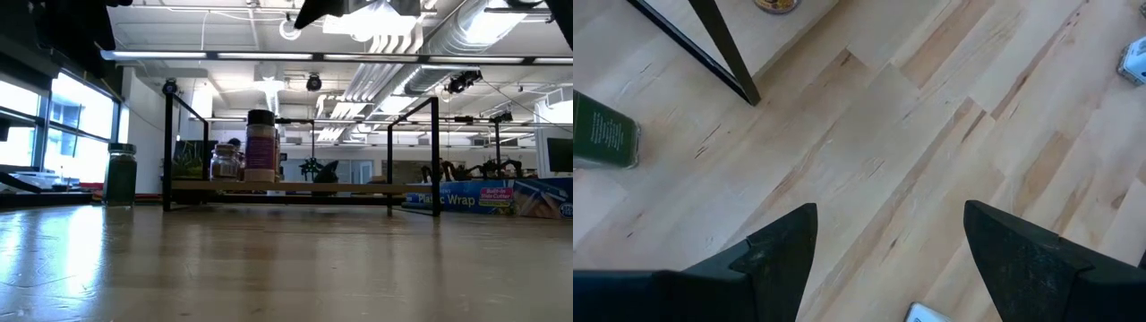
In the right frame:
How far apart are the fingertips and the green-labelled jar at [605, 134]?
22.0 centimetres
